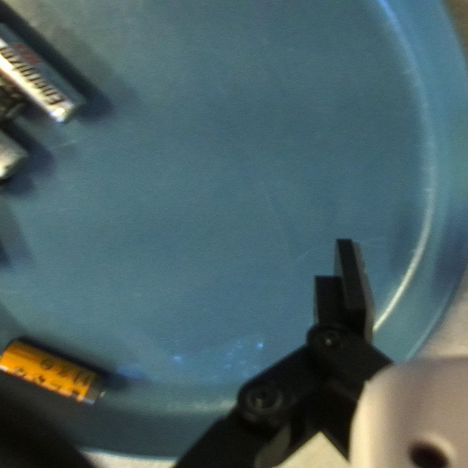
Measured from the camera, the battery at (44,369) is 21.4 centimeters away.
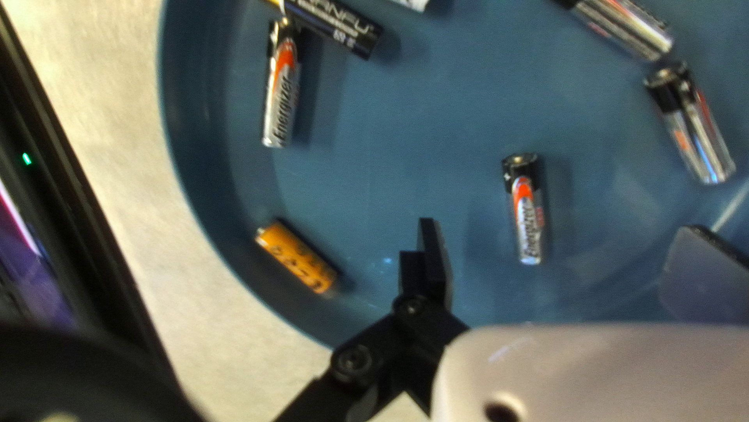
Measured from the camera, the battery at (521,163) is 17.0 centimeters away.
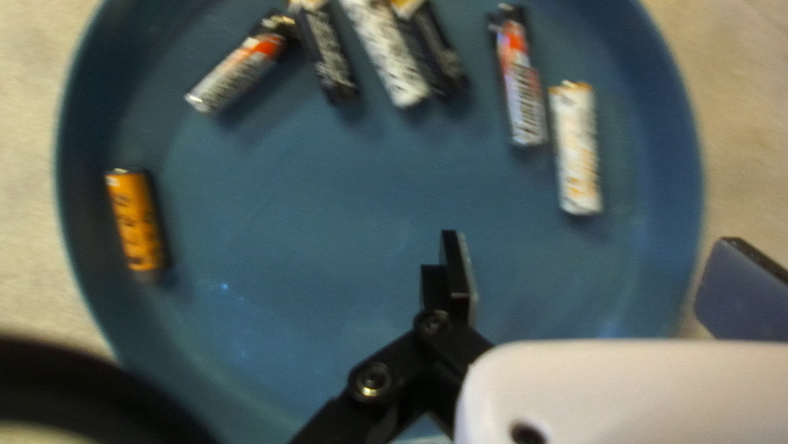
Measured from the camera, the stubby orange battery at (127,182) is 17.8 centimeters away.
